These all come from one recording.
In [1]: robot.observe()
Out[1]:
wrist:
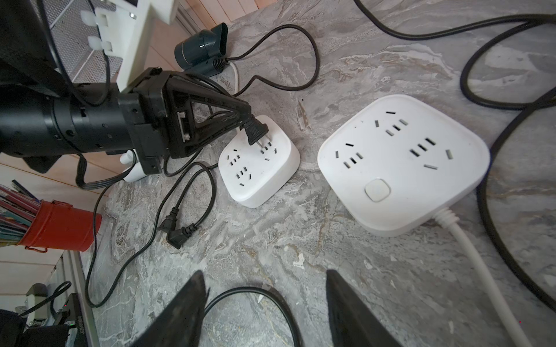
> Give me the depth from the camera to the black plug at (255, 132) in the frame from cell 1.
8.8 inches
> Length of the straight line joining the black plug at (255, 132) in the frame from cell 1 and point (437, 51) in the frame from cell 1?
8.1 inches
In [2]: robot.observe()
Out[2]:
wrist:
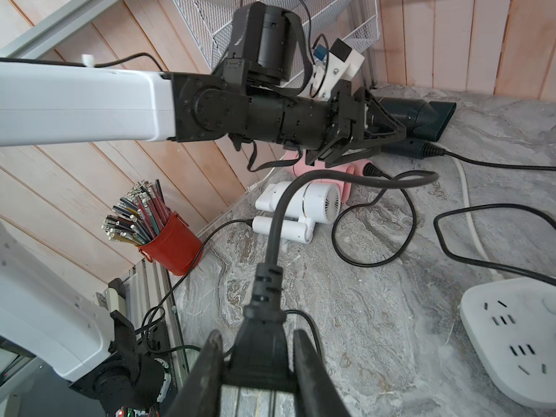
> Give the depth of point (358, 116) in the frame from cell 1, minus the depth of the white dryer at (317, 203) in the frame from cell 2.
-8.8 inches
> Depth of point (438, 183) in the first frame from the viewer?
5.3 inches
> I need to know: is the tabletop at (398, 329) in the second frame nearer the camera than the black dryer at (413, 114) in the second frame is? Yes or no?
Yes
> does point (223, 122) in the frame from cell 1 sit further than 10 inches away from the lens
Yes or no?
No
